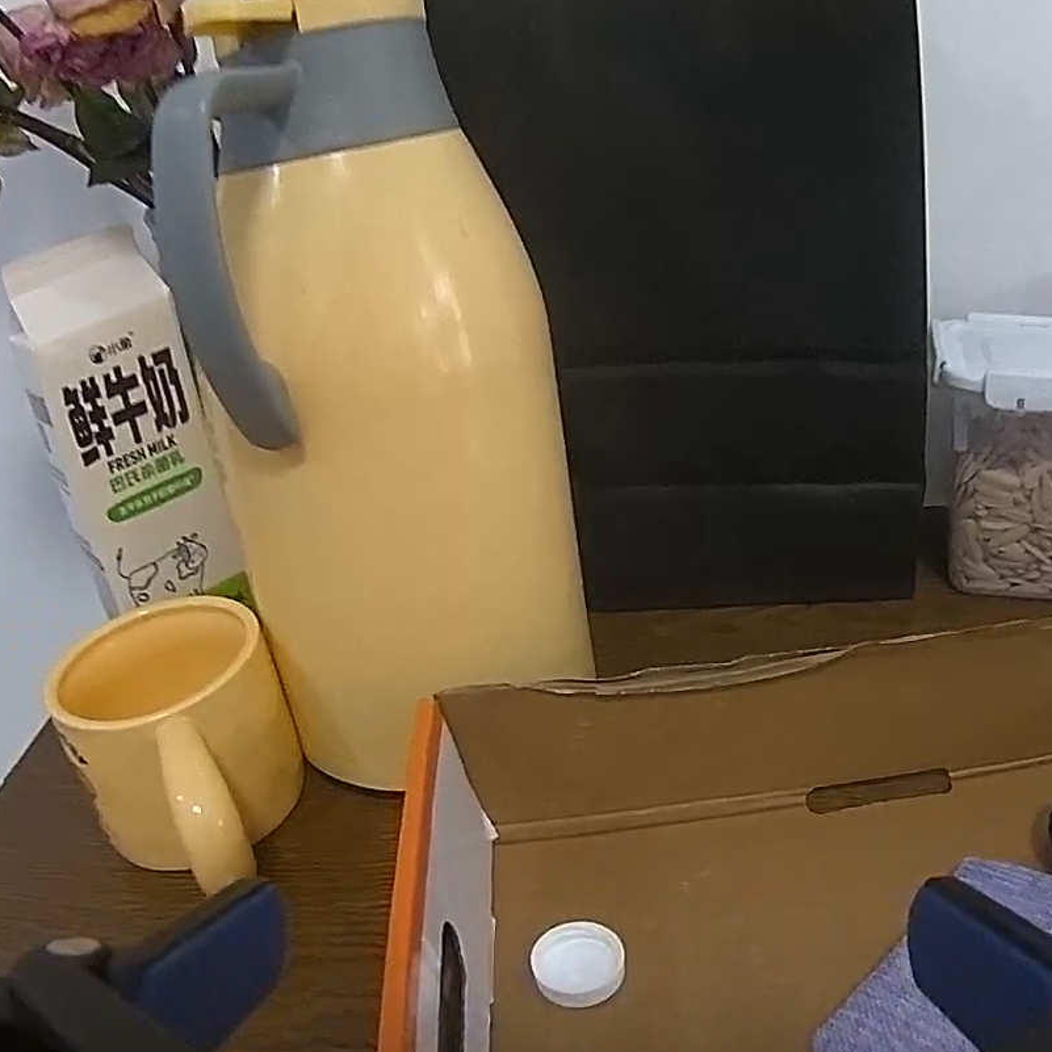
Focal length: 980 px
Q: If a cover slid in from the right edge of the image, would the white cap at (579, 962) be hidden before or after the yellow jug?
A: before
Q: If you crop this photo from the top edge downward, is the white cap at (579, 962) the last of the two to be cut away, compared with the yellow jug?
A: yes
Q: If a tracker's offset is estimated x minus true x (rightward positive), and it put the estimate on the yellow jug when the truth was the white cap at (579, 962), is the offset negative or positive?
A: negative
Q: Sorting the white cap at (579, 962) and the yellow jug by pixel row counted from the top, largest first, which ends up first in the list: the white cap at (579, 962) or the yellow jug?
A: the white cap
